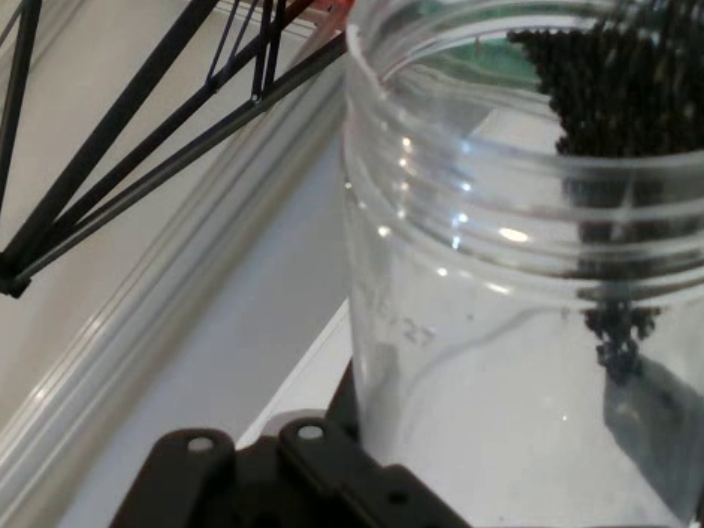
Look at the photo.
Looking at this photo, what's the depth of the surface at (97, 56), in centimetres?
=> Depth: 212.4 cm.
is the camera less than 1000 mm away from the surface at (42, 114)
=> no
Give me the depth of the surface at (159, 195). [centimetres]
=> Depth: 125.8 cm.
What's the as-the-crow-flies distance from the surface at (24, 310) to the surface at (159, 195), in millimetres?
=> Estimated: 412 mm.
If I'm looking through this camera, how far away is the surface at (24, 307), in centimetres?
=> I'd estimate 151.7 cm.
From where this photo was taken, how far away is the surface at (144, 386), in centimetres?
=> Roughly 108.2 cm.
